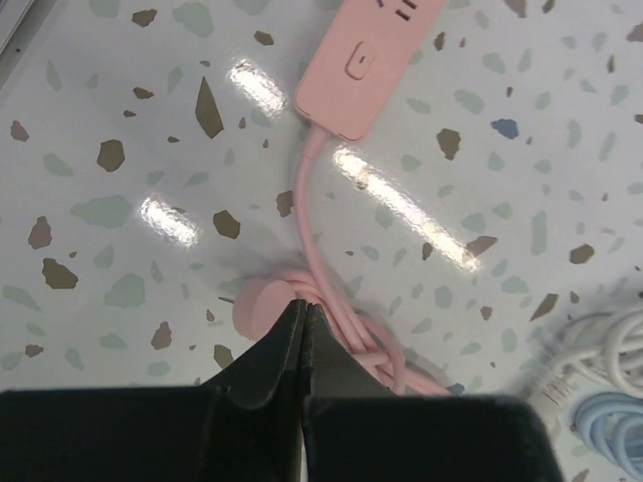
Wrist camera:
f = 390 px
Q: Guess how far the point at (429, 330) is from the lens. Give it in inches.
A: I'd estimate 10.9 inches.
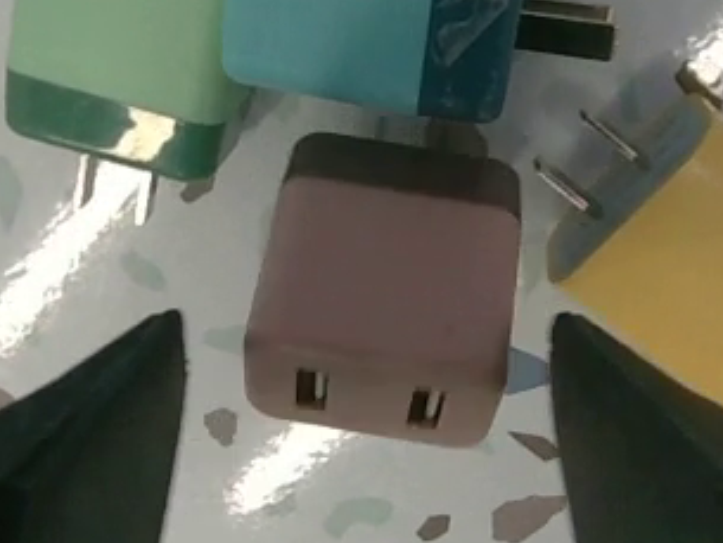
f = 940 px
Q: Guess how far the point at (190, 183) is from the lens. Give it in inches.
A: I'd estimate 7.8 inches.
